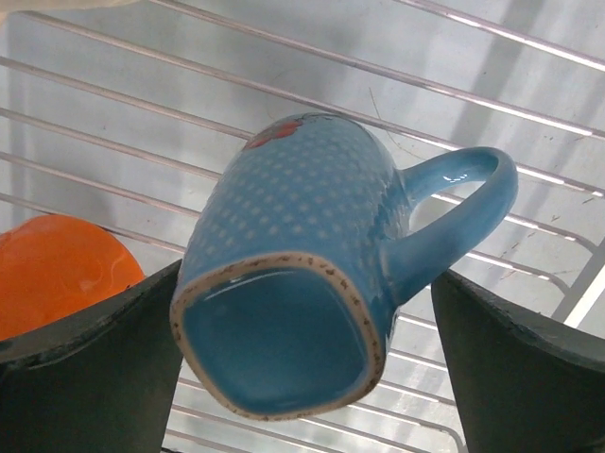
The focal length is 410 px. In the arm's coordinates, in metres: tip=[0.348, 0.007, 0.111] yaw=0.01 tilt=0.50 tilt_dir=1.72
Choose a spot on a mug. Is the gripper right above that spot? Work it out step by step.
Mug: at (304, 266)
Spot straight below the gripper: (312, 276)
Error right in the image ≈ 0.003 m
Error up in the image ≈ 0.030 m
Image right, in the arm's axes = (cos(yaw), sin(yaw)) = (cos(0.01), sin(0.01)) = (1.000, 0.010)
Image up, in the arm's axes = (-sin(yaw), cos(yaw)) = (-0.010, 1.000)
Move = error right · image right + error up · image up = 0.003 · (1.000, 0.010) + 0.030 · (-0.010, 1.000) = (0.003, 0.030) m
Goal = tip + move = (0.348, 0.007) + (0.003, 0.030) = (0.351, 0.037) m
Length of the move = √(0.003² + 0.030²) = 0.030 m
Lined up (within 0.02 m)? 0.030 ≥ 0.02, so no
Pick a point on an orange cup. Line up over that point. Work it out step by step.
Orange cup: at (54, 266)
Spot straight below the gripper: (312, 276)
Error right in the image ≈ -0.117 m
Error up in the image ≈ -0.010 m (measured parallel to the ground, though from here the point appears above the landing spot)
Image right, in the arm's axes = (cos(yaw), sin(yaw)) = (cos(0.01), sin(0.01)) = (1.000, 0.010)
Image up, in the arm's axes = (-sin(yaw), cos(yaw)) = (-0.010, 1.000)
Move = error right · image right + error up · image up = -0.117 · (1.000, 0.010) + (-0.010) · (-0.010, 1.000) = (-0.117, -0.011) m
Goal = tip + move = (0.348, 0.007) + (-0.117, -0.011) = (0.231, -0.004) m
Length of the move = √((-0.117)² + (-0.011)²) = 0.118 m
Lined up before moving (within 0.02 m)? 0.118 ≥ 0.02, so no
